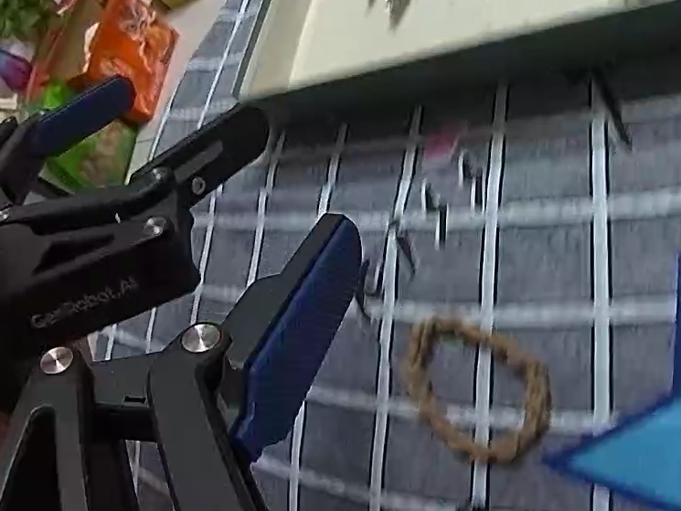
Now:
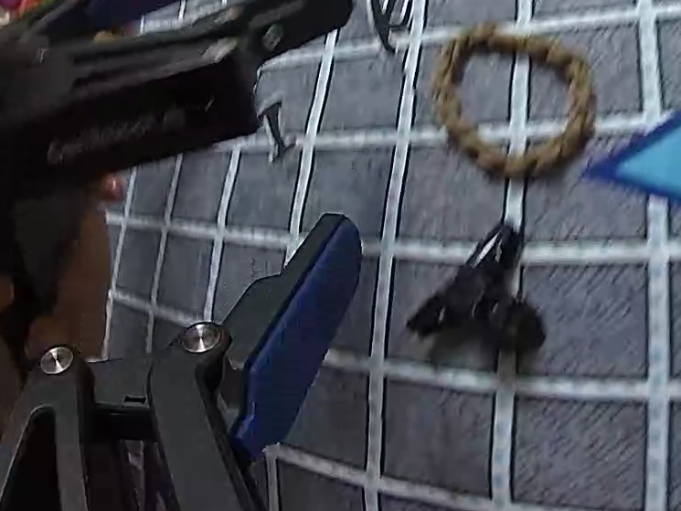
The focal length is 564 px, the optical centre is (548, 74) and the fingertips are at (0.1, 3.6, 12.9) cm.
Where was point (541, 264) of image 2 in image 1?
out of view
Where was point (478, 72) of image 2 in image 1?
[445, 356]
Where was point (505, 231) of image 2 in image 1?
[471, 506]
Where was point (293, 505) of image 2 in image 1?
out of view
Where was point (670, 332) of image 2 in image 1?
out of view
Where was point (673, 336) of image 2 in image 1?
out of view
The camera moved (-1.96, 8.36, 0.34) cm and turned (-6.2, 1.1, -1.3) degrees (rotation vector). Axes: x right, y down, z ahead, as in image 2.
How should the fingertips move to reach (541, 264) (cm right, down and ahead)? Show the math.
Match in image 1: out of view, so can't triangulate
Depth by eye ≈ 15.7 cm
Right of the camera ≈ -0.2 cm
Down from the camera ≈ 5.5 cm
Offset = (right, down, depth) − fingertips = (-0.2, 5.5, 15.7) − (0.1, 3.6, 12.9) = (-0.3, 1.9, 2.8) cm
Between the fingers? no
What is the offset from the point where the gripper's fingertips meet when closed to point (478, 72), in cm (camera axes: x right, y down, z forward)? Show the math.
Match in image 1: (445, 356)
Lens distortion: too large to triangulate
Depth by eye ≈ 19.4 cm
Right of the camera = (x − centre x) × depth / focal length = (478 − 548) × 19.4 / 564 = -2.4 cm
Down from the camera = (y − centre y) × depth / focal length = (72 − 74) × 19.4 / 564 = -0.1 cm
Offset = (right, down, depth) − fingertips = (-2.4, -0.1, 19.4) − (0.1, 3.6, 12.9) = (-2.5, -3.7, 6.5) cm
Between the fingers? no
